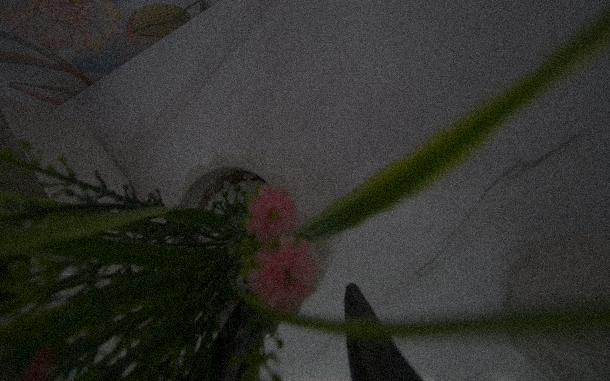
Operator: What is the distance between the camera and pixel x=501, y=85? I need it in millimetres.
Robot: ~135 mm
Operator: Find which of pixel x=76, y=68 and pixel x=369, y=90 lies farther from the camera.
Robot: Pixel x=76, y=68
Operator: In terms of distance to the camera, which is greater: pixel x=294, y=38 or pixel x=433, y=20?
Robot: Pixel x=294, y=38
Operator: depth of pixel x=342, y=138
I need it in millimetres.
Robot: ~165 mm
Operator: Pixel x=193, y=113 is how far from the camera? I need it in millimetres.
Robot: ~213 mm
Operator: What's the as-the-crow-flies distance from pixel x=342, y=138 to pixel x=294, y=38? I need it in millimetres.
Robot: ~91 mm
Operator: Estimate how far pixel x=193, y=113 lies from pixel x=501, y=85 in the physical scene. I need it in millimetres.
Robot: ~246 mm
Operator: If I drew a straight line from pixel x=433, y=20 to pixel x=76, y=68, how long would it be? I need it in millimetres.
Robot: ~382 mm
